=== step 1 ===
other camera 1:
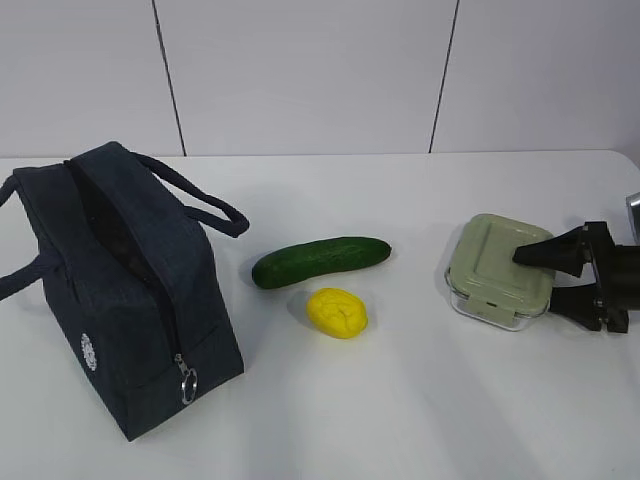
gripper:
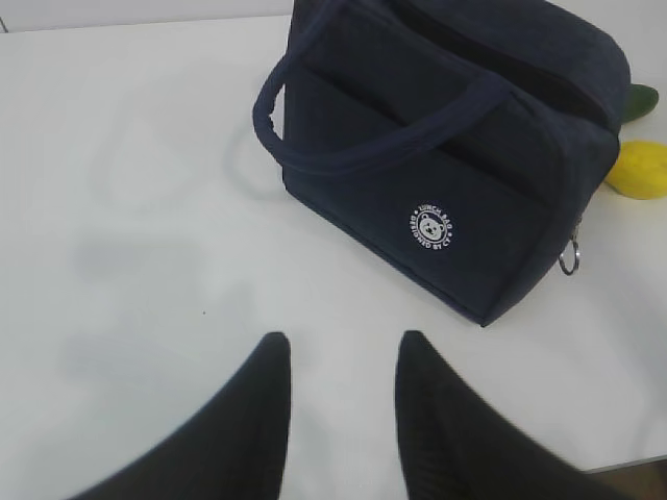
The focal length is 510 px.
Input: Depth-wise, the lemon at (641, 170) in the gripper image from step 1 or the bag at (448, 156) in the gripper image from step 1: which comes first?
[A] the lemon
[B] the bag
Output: [B]
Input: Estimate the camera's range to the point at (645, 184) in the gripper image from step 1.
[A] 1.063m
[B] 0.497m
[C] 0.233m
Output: [B]
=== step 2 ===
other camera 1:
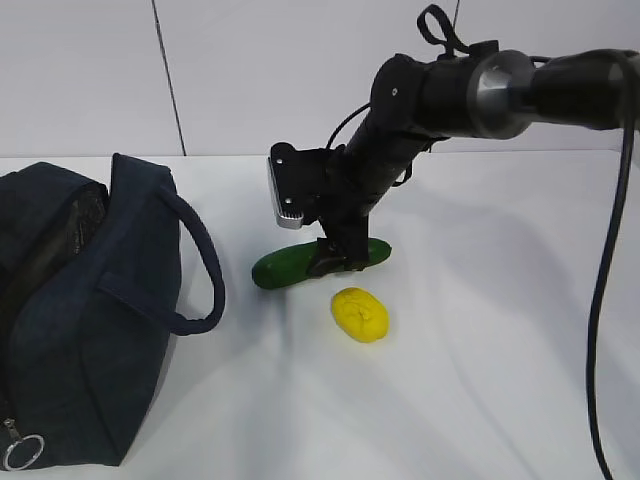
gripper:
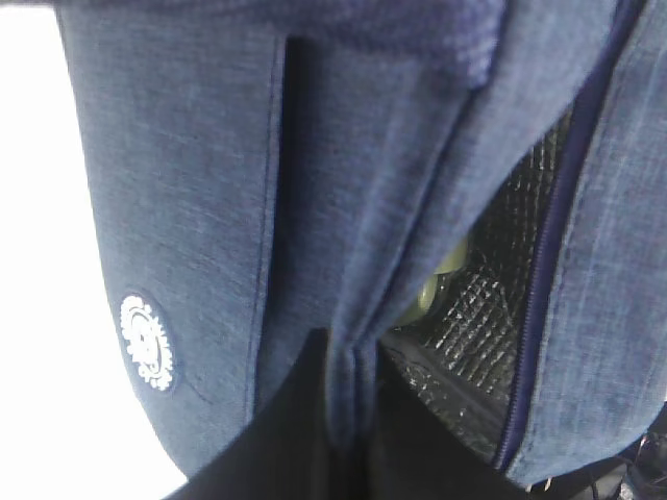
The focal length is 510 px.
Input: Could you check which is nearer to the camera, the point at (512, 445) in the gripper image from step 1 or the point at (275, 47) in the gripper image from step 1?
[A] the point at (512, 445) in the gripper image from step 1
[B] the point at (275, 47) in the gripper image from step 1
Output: [A]
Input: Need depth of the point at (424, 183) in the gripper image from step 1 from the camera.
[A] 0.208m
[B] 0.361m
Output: [B]
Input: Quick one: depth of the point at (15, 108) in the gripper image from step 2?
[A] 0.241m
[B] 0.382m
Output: [A]
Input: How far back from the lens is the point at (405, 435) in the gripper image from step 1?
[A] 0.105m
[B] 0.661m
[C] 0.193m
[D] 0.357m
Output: [A]
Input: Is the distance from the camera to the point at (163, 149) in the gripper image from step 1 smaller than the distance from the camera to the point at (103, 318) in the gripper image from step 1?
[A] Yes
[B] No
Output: [B]
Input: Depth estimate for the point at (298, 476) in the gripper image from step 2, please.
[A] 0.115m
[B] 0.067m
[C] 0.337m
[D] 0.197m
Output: [B]
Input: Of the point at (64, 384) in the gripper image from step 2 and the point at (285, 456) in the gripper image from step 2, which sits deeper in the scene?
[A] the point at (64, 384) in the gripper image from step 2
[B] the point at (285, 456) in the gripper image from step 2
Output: [A]
